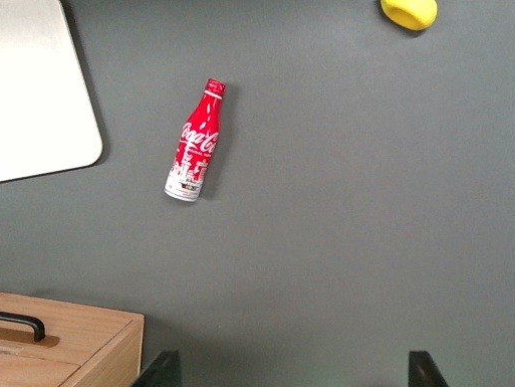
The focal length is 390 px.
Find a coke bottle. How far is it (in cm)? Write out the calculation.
Pixel: (195, 146)
Opposite edges: (179, 199), (217, 81)
Size in pixels = √((217 - 179)² + (199 - 81)²) = 124 px
True size ≈ 18.8 cm
Depth = focal length · true size / size in pixels = 390 · 18.8 / 124 = 59.1 cm
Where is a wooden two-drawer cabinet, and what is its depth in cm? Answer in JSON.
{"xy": [49, 357], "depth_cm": 53.3}
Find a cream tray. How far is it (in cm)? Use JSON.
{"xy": [29, 84], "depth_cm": 60.5}
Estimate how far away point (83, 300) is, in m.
0.682
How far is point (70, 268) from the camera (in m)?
0.670
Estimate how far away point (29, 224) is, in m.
0.653
